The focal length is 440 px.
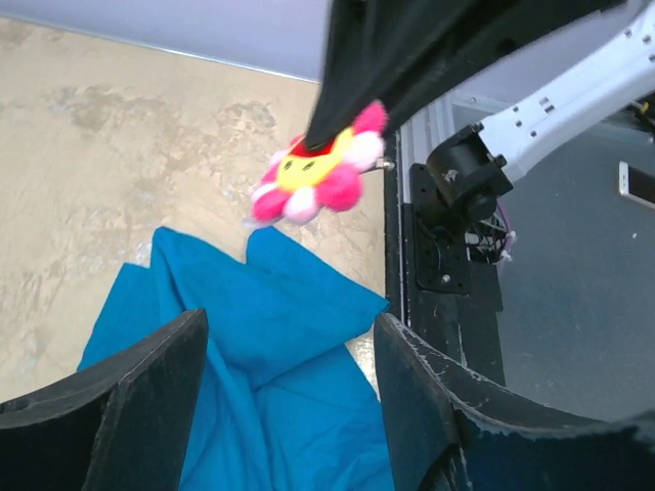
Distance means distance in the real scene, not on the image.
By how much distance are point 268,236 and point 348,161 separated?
365mm

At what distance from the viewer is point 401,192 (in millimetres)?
627

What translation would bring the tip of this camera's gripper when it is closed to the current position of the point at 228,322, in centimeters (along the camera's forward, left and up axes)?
(26.4, 8.0, -4.7)

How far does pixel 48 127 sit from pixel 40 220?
14.3 centimetres

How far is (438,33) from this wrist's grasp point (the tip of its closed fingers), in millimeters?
118

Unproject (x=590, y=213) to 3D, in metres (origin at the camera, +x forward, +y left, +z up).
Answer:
(0.680, -0.397, 0.049)

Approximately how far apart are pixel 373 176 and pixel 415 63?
0.459 metres

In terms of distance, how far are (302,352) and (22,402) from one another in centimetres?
37.1

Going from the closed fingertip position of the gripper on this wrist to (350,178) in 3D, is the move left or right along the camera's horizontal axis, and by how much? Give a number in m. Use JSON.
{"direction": "right", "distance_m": 0.021}

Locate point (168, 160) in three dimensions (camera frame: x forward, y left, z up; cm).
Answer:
(56.5, 20.7, 11.1)

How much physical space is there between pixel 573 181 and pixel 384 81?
0.652 m

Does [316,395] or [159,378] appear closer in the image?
[159,378]

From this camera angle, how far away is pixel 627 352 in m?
0.565

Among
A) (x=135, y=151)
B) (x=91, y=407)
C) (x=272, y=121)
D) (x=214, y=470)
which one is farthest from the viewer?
(x=272, y=121)

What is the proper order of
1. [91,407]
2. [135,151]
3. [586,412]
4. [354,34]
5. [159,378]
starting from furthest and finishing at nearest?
[135,151], [586,412], [354,34], [159,378], [91,407]

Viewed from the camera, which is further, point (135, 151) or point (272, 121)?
point (272, 121)

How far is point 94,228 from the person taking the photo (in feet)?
1.616

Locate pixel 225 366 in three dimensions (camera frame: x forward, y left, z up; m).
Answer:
(0.391, 0.091, -0.108)

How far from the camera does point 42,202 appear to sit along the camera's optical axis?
1.622ft

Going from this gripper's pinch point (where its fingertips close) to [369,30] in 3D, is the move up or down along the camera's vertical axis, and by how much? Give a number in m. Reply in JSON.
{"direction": "up", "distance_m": 0.112}

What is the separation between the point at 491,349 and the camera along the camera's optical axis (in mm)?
523

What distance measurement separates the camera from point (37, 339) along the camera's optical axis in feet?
1.378

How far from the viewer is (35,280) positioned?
0.448 metres

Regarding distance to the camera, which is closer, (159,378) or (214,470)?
(159,378)

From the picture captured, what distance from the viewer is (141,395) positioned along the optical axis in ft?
0.287

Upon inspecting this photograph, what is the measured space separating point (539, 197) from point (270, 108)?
1.394ft

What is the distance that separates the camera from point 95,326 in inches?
17.12
